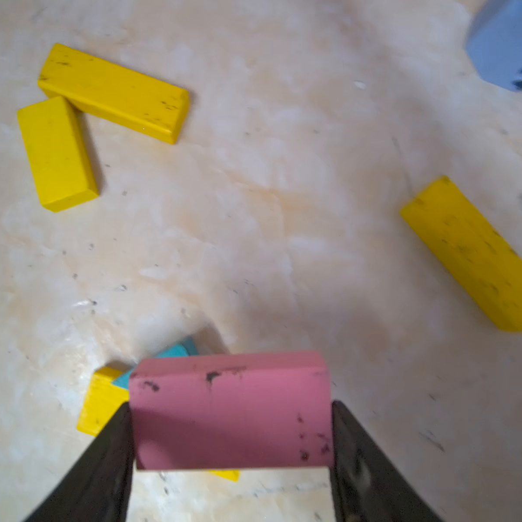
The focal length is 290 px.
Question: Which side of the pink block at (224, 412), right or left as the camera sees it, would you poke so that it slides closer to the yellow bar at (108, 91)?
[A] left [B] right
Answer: [B] right

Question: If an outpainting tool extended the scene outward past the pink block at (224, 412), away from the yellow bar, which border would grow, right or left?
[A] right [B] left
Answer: [A] right

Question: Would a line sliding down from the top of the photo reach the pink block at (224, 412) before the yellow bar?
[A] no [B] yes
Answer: [A] no

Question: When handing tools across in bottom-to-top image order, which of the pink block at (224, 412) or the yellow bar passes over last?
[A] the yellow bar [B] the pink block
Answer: [A] the yellow bar

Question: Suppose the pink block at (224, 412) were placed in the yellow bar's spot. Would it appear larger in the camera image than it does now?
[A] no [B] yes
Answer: [A] no

